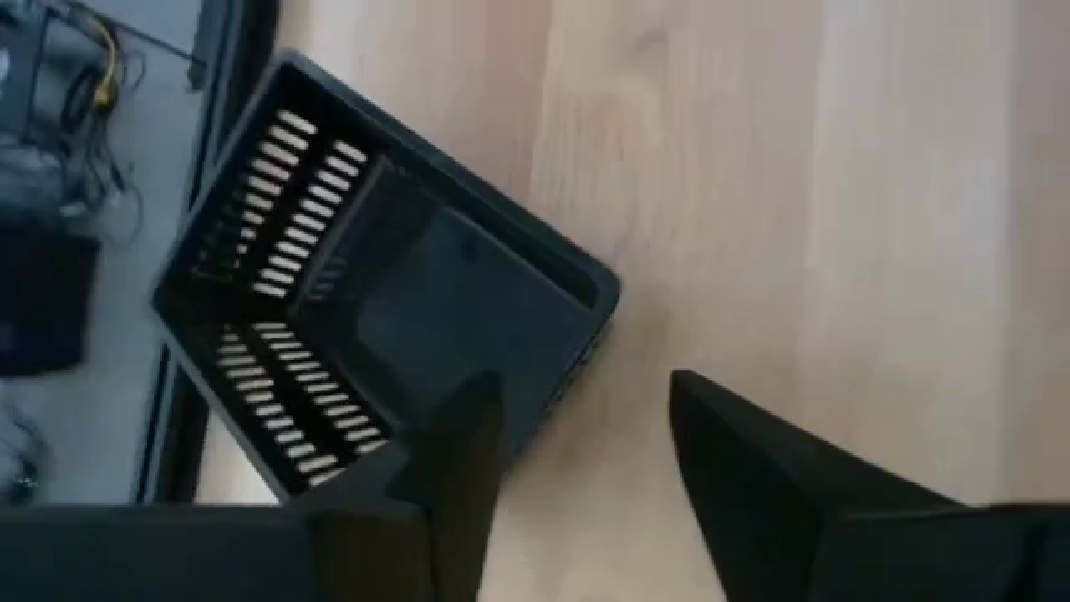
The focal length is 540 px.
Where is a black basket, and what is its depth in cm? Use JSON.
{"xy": [365, 283], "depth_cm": 23.2}
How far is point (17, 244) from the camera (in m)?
1.584
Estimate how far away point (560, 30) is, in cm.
20.7
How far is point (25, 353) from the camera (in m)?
1.629
